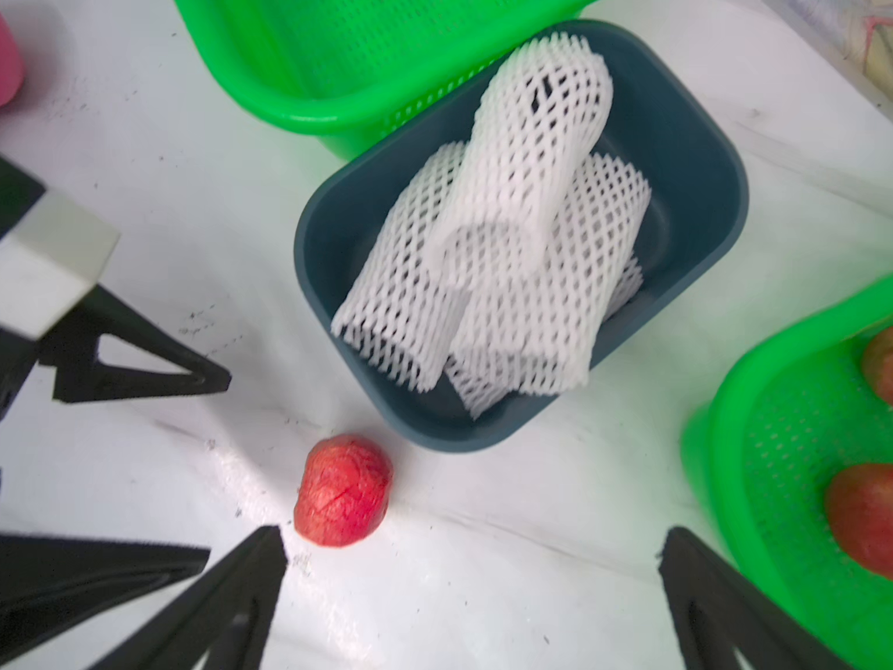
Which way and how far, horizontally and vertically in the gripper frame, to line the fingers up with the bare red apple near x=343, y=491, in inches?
You'd move 2.7 in to the left and 2.8 in down.
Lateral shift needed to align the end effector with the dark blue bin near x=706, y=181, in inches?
From here, 5.6 in to the right.
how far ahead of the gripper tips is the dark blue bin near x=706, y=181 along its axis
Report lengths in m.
About 0.194 m along the axis.
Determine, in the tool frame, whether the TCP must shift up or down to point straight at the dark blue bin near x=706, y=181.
In the tool frame, the vertical direction toward the dark blue bin near x=706, y=181 is up.
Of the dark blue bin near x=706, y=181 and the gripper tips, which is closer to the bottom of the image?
The gripper tips are closer to the bottom edge than the dark blue bin near x=706, y=181.
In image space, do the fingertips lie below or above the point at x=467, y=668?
The fingertips appear above the point at x=467, y=668 in the image.
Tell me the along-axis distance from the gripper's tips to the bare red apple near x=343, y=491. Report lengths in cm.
About 8.7 cm.
